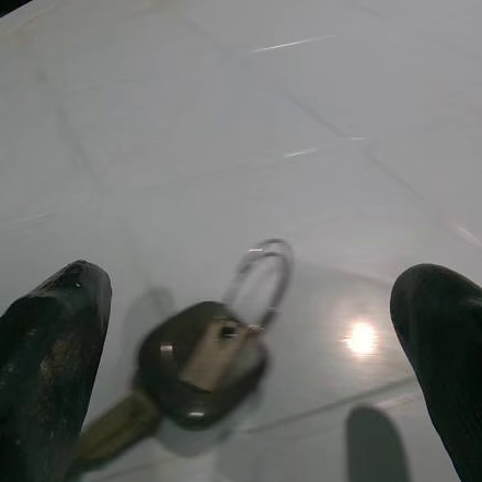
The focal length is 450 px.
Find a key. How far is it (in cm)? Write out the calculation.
Location: (204, 360)
Endpoints: (77, 465), (284, 293)
Size in the image = √((284 − 77)² + (465 − 293)²) = 269 px
Real size ≈ 7.4 cm
Distance from the camera = focal length × real size ÷ size in the image = 450 × 7.4 ÷ 269 = 12.4 cm
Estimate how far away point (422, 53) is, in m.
0.252
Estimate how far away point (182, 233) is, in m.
0.163
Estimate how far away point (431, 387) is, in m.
0.087
